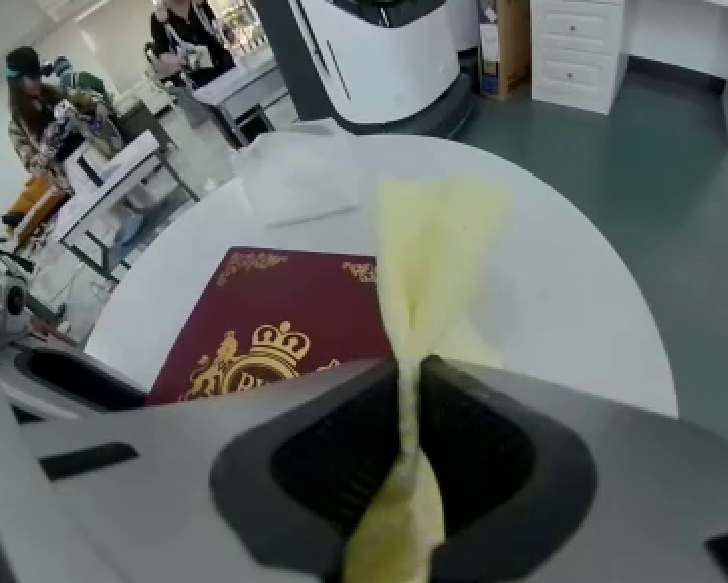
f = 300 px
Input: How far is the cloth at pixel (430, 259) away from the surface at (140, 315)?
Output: 315 mm.
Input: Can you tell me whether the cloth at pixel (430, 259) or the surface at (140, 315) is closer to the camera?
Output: The cloth at pixel (430, 259).
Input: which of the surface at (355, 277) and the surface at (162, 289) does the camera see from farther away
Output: The surface at (162, 289).
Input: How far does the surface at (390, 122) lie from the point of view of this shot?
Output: 1052 mm.
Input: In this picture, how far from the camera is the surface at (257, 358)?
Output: 159 mm.
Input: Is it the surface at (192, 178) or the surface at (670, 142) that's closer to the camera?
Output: The surface at (670, 142).
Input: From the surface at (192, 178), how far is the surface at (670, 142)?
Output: 3180 mm.
